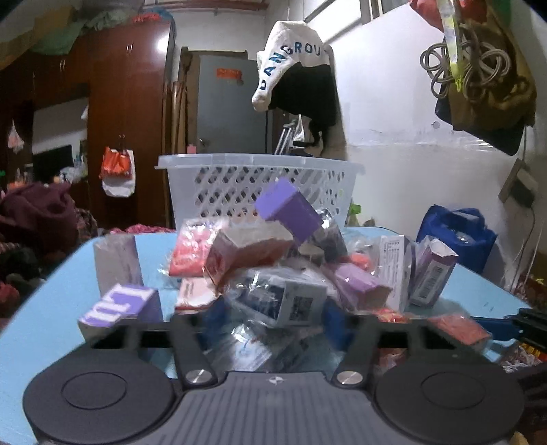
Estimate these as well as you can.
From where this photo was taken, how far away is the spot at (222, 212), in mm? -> The camera is 306 mm from the spot at (222, 212).
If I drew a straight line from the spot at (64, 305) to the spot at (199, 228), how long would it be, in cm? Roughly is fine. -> My estimate is 17 cm.
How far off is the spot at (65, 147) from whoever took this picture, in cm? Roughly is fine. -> It's about 193 cm away.
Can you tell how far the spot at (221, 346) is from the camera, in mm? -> It's about 131 mm away.
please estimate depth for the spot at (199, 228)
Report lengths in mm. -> I'd say 253 mm.
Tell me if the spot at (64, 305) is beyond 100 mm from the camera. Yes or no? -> Yes
